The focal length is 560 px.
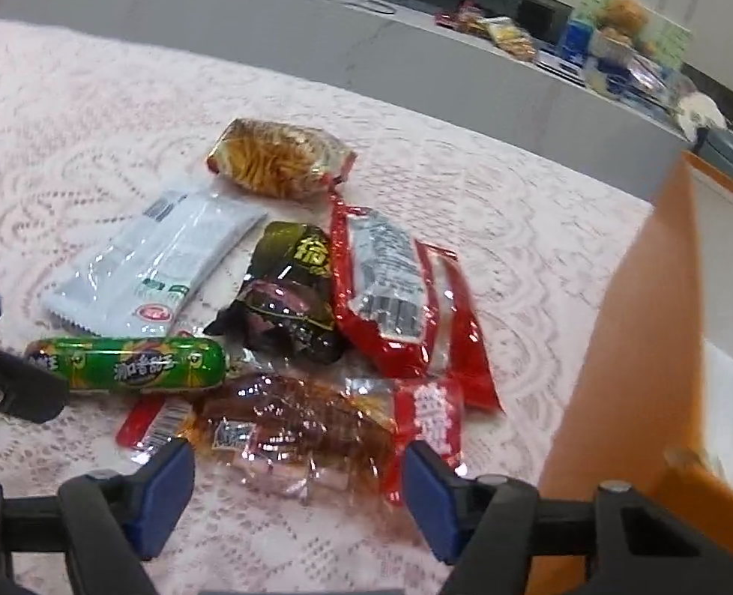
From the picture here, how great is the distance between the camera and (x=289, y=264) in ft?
0.81

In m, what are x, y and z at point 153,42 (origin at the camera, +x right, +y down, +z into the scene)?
(-0.626, -0.786, 1.489)

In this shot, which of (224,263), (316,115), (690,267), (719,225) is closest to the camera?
(690,267)

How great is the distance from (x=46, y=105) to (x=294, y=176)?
222mm

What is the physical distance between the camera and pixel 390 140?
43.7 centimetres

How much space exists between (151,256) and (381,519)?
0.16 metres

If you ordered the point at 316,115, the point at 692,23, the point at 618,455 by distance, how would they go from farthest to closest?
the point at 692,23 → the point at 316,115 → the point at 618,455

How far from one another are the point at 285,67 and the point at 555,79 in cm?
75.1

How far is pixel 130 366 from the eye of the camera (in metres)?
0.19

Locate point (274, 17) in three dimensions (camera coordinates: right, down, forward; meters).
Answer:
(-0.237, -0.781, 1.406)

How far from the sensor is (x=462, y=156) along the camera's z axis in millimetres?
450

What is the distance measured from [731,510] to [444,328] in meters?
0.15

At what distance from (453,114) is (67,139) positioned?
4.307 feet

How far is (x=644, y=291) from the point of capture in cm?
24.1

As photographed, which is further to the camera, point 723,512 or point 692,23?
point 692,23

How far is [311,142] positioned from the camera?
1.037 ft

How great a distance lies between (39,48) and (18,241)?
341mm

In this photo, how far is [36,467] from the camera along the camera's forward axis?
0.16 m

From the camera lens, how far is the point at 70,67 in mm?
424

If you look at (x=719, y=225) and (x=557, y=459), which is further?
(x=719, y=225)

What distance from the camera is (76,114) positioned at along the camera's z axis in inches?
14.01

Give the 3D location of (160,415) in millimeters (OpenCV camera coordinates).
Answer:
(-75, 44, 194)

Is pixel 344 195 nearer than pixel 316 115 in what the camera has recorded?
Yes
